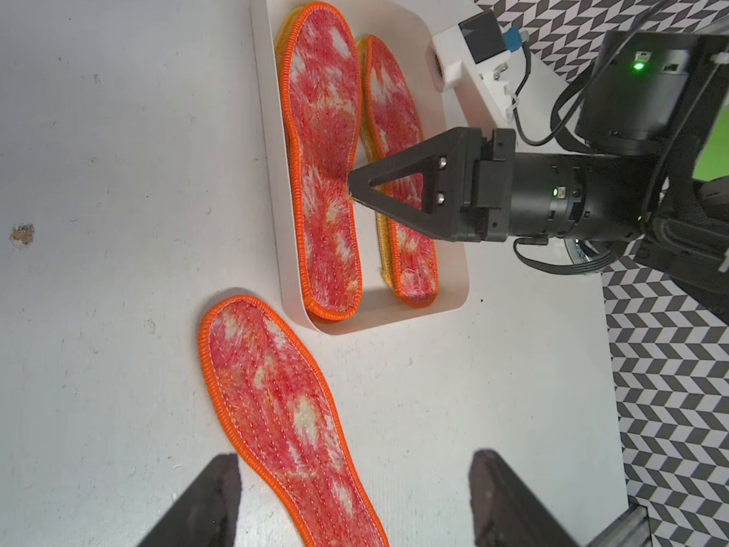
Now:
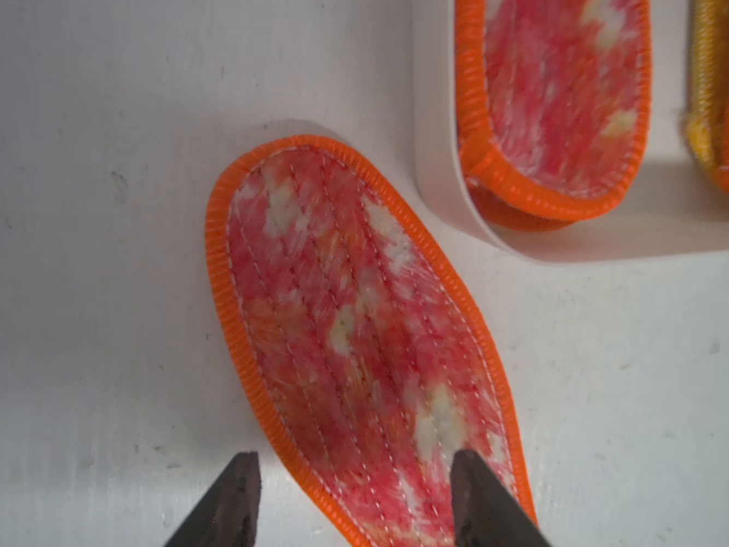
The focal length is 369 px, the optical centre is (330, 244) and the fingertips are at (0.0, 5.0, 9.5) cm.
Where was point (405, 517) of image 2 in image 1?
[293, 465]
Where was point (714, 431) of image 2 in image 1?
[417, 400]
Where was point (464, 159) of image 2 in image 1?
[303, 300]
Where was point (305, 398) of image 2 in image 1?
[245, 412]
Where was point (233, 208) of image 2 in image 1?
[211, 329]
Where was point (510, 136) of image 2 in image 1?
[318, 295]
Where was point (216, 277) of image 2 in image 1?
[204, 362]
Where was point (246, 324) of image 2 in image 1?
[218, 381]
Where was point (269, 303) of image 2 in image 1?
[227, 370]
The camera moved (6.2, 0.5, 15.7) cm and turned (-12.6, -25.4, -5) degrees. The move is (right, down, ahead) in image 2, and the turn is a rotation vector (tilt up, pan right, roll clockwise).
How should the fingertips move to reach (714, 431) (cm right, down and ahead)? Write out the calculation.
In image 1: (417, 400)
Lens distortion: small
Without the rotation = (417, 400) rotated by (12.6, 25.4, 5) degrees = (595, 349)
Shift in x = 595 - 714 = -119 px
Pixels from centre = 595 - 330 = 265 px
Depth = (focal length * move right - pixels from centre * move ahead) / shift = (369 * 6.2 - 265 * 15.7) / (-119) = (2287.8 - 4160.5) / (-119) = -1872.7 / (-119) = 15.7 cm
Right of the camera: about 16.4 cm
Down from the camera: about 7.5 cm
Offset = (right, down, depth) - fingertips = (16.4, 7.5, 15.7) - (0.0, 5.0, 9.5) = (16.4, 2.5, 6.2) cm
Between the fingers? no
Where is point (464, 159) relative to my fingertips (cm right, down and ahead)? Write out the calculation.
In image 1: (303, 300)
Lens distortion: small, but non-square pixels can throw off triangulation
Depth: about 10.4 cm
Right of the camera = (x - centre x) * depth / focal length = (464 - 330) * 10.4 / 369 = 3.8 cm
Down from the camera = (y - centre y) * depth / focal length = (159 - 244) * 10.4 / 369 = -2.4 cm
Offset = (right, down, depth) - fingertips = (3.8, -2.4, 10.4) - (0.0, 5.0, 9.5) = (3.8, -7.4, 0.9) cm
Between the fingers? no
